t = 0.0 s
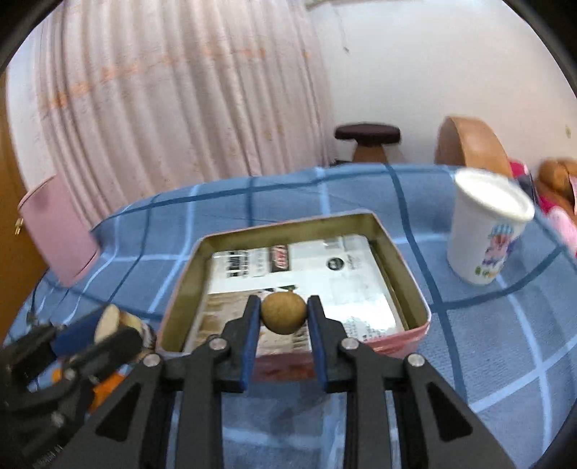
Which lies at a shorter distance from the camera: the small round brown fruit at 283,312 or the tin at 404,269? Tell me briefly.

That would be the small round brown fruit.

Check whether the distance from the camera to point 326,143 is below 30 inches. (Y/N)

N

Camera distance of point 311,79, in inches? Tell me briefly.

Roughly 66.2 inches.

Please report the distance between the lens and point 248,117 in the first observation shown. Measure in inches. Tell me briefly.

Roughly 52.0 inches.

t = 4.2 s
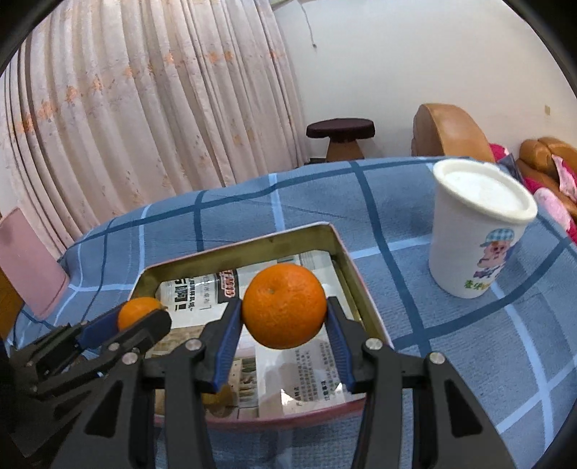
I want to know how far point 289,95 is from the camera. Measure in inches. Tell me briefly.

72.1 inches, roughly.

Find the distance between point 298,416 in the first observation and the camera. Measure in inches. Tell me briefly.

4.8 inches or so.

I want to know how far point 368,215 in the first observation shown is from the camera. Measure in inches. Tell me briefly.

Depth: 8.8 inches.

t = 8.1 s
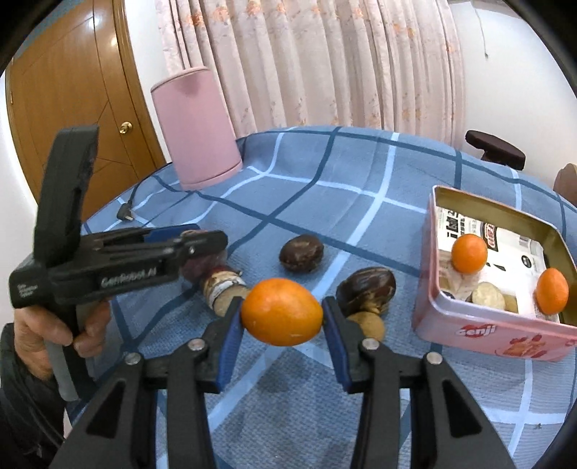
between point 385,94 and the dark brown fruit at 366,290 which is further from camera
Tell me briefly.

Point 385,94 is deeper.

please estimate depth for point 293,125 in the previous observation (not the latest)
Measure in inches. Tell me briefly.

It's roughly 79.2 inches from the lens.

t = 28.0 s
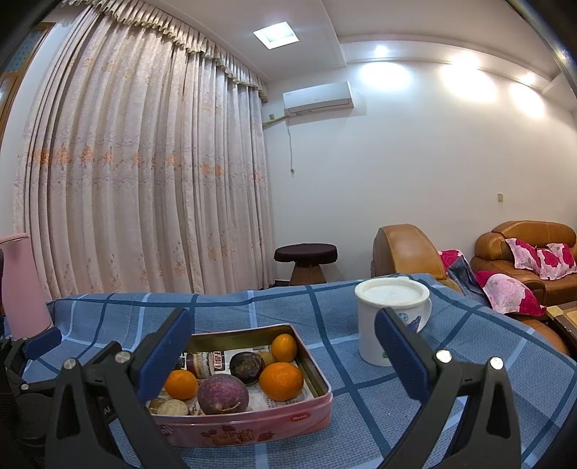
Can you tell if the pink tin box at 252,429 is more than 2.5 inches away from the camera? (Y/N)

Y

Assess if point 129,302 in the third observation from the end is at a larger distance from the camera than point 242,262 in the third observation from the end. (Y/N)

N

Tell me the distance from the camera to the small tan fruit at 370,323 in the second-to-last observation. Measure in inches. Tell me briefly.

Maybe 4.8 inches.

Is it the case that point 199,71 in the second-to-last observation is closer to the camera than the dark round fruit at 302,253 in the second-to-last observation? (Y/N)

N

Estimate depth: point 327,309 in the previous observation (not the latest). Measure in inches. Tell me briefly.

Depth: 4.1 inches.

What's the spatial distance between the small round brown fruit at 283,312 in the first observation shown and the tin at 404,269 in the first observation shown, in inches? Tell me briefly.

That's roughly 4.3 inches.

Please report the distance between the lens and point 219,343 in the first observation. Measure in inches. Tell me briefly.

I'd say 3.0 inches.

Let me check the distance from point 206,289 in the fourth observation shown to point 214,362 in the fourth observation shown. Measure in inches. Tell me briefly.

Close to 58.5 inches.

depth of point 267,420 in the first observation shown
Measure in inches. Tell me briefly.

4.8 inches from the camera.

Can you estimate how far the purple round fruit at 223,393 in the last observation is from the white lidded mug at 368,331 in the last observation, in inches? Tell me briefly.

I get 7.0 inches.

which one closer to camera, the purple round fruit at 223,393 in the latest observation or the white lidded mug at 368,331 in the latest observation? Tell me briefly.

the purple round fruit

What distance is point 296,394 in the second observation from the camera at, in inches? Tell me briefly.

It's 4.9 inches away.

